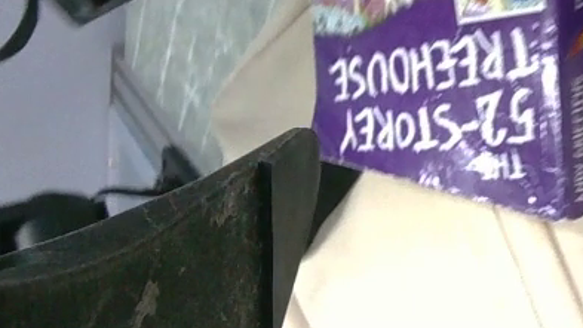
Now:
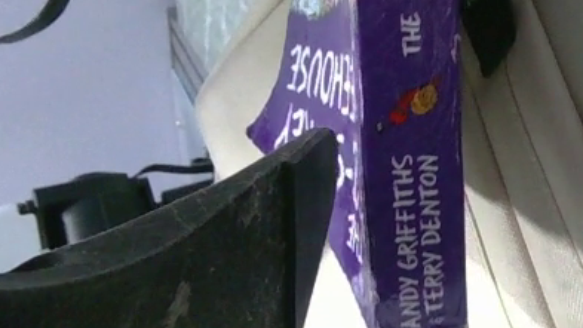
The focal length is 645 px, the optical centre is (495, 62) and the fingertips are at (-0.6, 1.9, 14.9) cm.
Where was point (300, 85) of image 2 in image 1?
[356, 91]
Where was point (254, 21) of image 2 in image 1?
[265, 38]
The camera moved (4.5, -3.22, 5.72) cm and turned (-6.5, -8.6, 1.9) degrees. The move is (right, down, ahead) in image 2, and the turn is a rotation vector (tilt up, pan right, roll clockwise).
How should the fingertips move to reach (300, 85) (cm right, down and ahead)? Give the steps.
Same point in image 1: (356, 91)
Lens distortion: small
Without the rotation = (356, 91) rotated by (6.5, 8.6, -1.9) degrees = (455, 21)
Shift in x = 455 − 300 = 155 px
Pixels from centre = 455 − 495 = -40 px
Depth = (focal length × move right − pixels from centre × move ahead) / shift = (645 × 4.5 − (-40) × 5.72) / 155 = (2902.5 − (-228.8)) / 155 = 3131.3 / 155 = 20.2 cm
Right of the camera = (x − centre x) × depth / focal length = (300 − 495) × 20.2 / 645 = -6.1 cm
Down from the camera = (y − centre y) × depth / focal length = (85 − 62) × 20.2 / 645 = 0.7 cm
From the fingertips = (right, down, depth) − fingertips = (-6.1, 0.7, 20.2) − (-0.6, 1.9, 14.9) = (-5.5, -1.2, 5.3) cm
Would closing now pinch that exact spot? no
